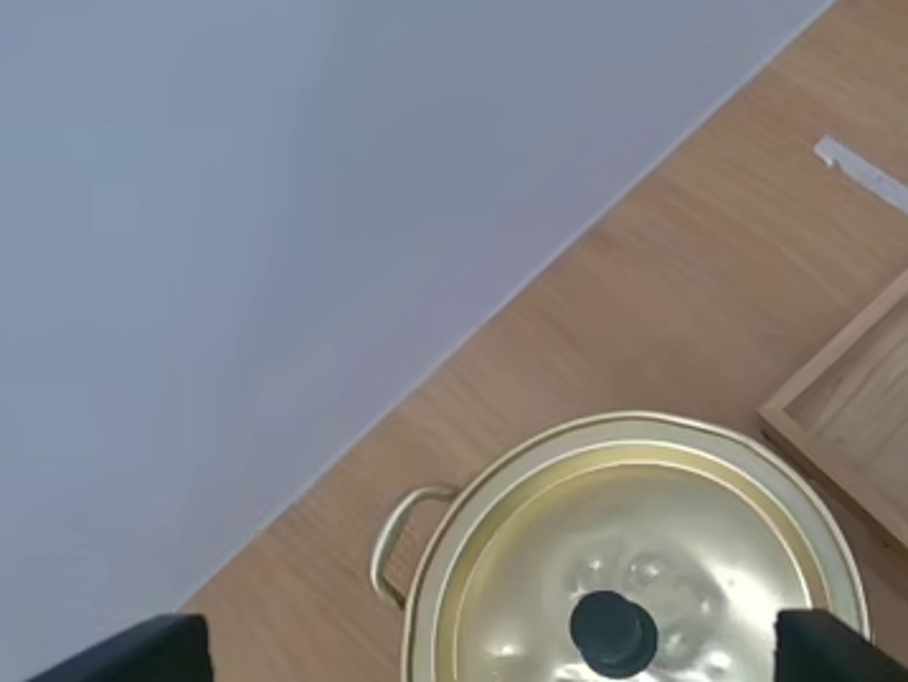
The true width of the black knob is 3 centimeters.
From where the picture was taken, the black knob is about 33 centimeters away.
